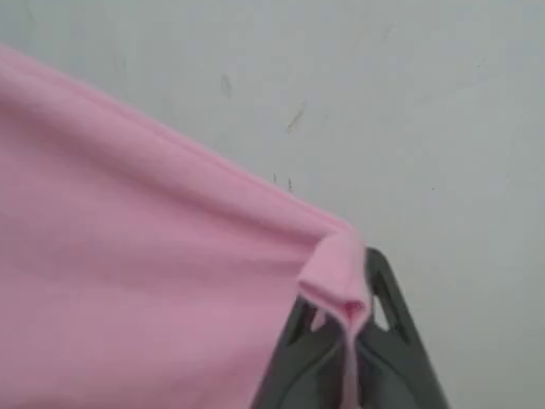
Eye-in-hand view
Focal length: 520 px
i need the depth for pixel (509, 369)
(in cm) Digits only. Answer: 37.3
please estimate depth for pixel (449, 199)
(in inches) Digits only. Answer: 13.9
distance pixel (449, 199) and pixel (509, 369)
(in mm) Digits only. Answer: 142
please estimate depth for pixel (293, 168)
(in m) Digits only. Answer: 0.399
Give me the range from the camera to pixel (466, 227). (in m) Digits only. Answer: 0.353
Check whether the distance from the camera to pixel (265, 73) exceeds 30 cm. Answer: Yes
